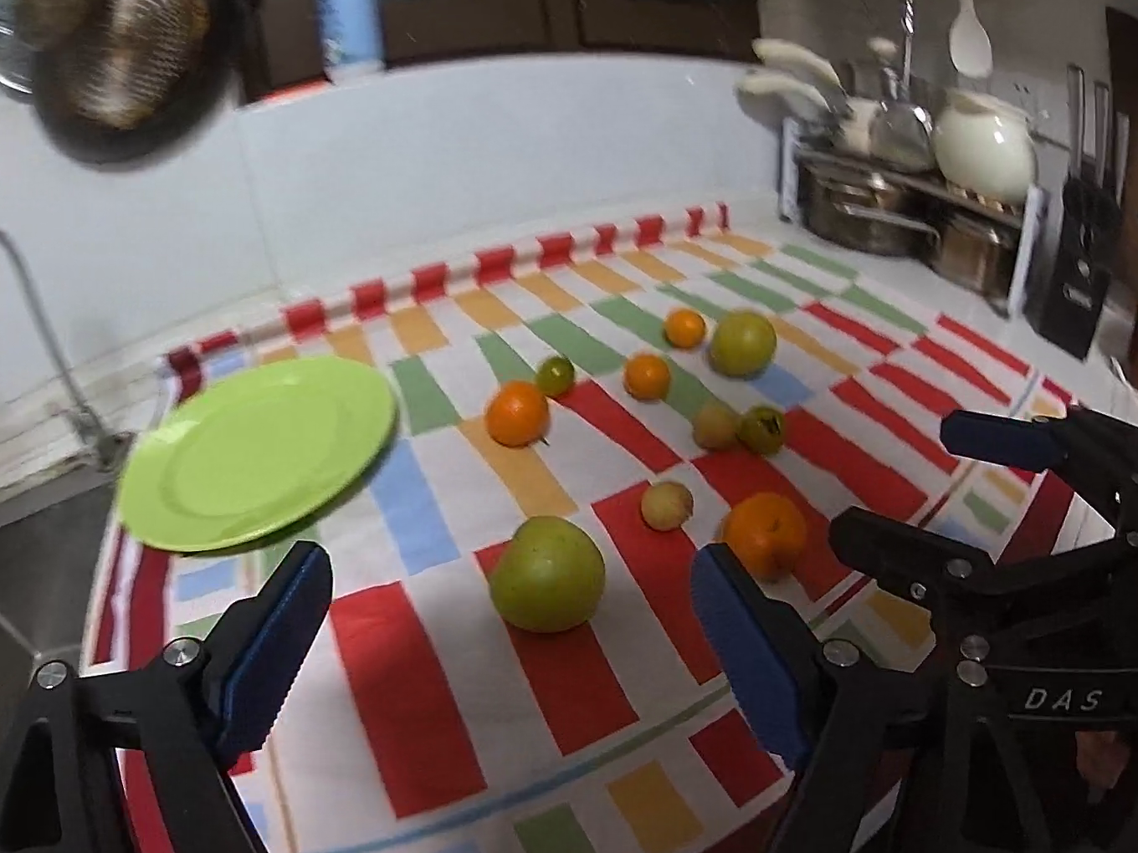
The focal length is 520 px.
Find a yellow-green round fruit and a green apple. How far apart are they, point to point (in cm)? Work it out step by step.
Yellow-green round fruit: pixel (741, 349), depth ≈ 33.8 cm
Green apple: pixel (546, 586), depth ≈ 19.1 cm
Gap in the image plane ≈ 18.7 cm
Depth gap = 33.8 − 19.1 = 14.7 cm
Total distance = √(gap in the image plane² + depth gap²) = √(18.7² + 14.7²) = 23.8 cm
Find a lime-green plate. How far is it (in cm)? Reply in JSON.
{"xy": [253, 454], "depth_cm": 33.9}
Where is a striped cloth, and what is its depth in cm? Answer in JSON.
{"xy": [453, 768], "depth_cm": 16.4}
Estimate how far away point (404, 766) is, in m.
0.17
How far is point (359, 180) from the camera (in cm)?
46.6
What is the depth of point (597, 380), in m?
0.38
